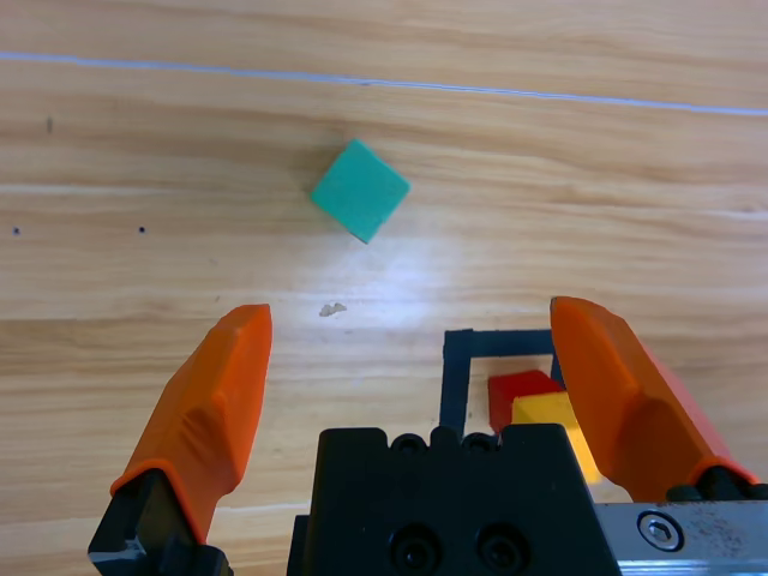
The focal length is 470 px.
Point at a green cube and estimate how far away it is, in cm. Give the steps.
Location: (359, 190)
Endpoints: (330, 166), (390, 215)
Size in pixels = sqrt((390 - 330)^2 + (215 - 166)^2) = 77 px
True size ≈ 4.1 cm
Distance from the camera = focal length * true size / size in pixels = 470 * 4.1 / 77 = 25.0 cm
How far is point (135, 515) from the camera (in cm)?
7.3
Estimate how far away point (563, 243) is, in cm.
31.9
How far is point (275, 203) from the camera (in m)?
0.28
